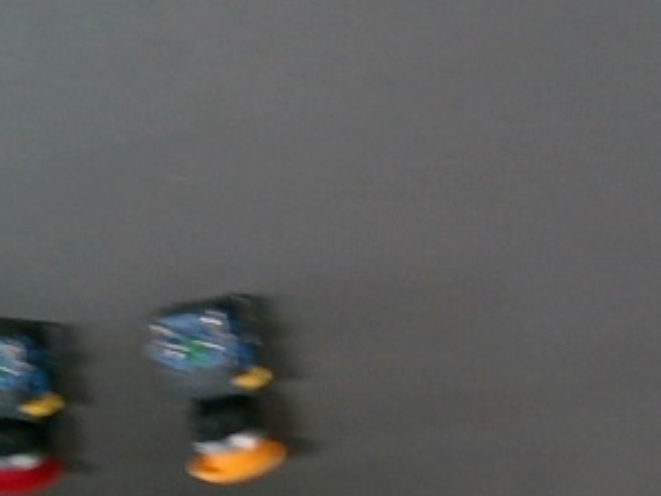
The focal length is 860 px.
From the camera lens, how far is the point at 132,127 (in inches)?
15.48

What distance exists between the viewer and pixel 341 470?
40.9 cm

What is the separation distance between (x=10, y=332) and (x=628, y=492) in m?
0.29

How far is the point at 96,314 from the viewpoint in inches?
16.58

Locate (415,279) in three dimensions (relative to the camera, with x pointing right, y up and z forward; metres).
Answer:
(0.038, -0.014, 0.377)

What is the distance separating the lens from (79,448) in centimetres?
44.3

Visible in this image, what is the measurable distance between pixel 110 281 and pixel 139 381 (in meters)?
0.05

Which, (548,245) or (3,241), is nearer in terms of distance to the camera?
(548,245)

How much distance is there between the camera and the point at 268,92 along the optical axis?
374 mm

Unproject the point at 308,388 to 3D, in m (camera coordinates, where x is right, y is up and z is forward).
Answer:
(-0.010, -0.066, 0.403)

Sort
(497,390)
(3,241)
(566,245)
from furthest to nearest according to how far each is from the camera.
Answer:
(3,241)
(497,390)
(566,245)

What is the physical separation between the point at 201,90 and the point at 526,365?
18.2 cm

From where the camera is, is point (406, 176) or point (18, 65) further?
point (18, 65)

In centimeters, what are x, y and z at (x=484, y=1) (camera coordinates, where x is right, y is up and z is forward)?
(6.1, 9.6, 34.2)

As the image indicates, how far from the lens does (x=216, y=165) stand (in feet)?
1.27

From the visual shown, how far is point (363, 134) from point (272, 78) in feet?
0.14

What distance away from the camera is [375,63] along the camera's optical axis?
35.9cm

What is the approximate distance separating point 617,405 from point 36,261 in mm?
274

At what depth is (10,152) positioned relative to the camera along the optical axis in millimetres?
411

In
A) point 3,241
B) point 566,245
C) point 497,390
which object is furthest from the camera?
point 3,241

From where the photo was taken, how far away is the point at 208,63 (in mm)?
377

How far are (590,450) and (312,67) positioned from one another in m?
0.21
